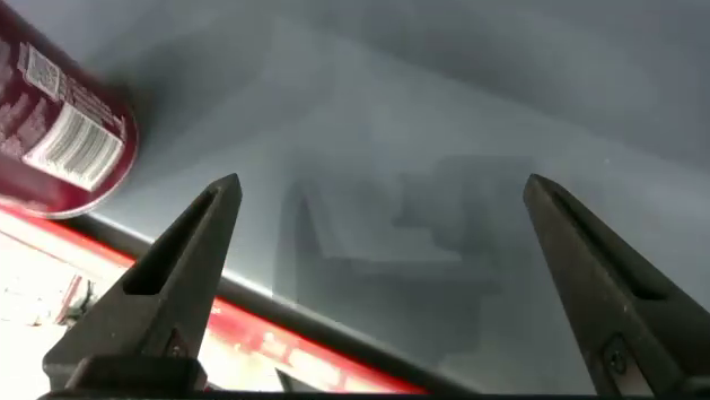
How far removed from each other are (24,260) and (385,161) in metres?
0.177

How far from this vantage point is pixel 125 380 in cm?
6.2

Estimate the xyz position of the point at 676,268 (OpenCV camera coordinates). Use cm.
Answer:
(14.8, 3.1, 17.2)

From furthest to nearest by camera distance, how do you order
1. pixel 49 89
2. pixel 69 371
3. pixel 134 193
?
pixel 134 193, pixel 49 89, pixel 69 371

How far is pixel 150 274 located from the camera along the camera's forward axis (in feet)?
0.274

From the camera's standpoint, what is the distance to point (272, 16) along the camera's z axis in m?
0.205

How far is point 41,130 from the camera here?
132 mm

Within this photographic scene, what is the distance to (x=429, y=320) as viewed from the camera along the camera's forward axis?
0.528 ft

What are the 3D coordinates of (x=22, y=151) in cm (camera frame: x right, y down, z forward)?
(-11.8, -1.7, 13.1)

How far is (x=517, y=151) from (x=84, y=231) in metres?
0.210

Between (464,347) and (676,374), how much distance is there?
100 millimetres

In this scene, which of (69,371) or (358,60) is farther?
(358,60)

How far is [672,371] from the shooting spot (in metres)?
0.065

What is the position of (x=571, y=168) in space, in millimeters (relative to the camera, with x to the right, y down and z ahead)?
(107, -15, 185)

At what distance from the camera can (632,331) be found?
7.4cm

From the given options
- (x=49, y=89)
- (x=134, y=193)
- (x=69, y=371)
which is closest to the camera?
(x=69, y=371)

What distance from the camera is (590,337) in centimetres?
8.9

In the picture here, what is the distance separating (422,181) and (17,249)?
0.630 ft

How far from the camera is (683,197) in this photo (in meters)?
0.182

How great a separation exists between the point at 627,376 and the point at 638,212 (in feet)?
0.441

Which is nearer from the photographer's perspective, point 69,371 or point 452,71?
point 69,371

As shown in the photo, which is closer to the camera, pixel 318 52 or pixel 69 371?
pixel 69 371

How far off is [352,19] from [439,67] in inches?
2.18
